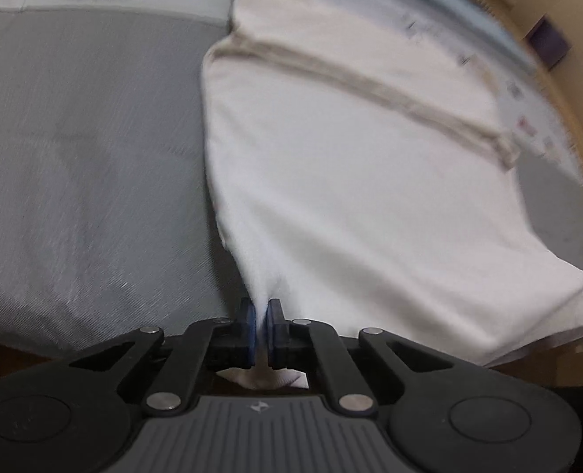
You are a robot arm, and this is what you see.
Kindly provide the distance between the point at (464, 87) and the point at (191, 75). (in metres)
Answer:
0.465
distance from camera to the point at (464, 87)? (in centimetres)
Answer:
47.5
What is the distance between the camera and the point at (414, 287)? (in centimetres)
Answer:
24.1
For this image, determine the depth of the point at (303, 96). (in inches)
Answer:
12.6
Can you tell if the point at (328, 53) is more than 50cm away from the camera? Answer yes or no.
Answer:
no
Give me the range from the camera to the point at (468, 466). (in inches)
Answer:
1.6
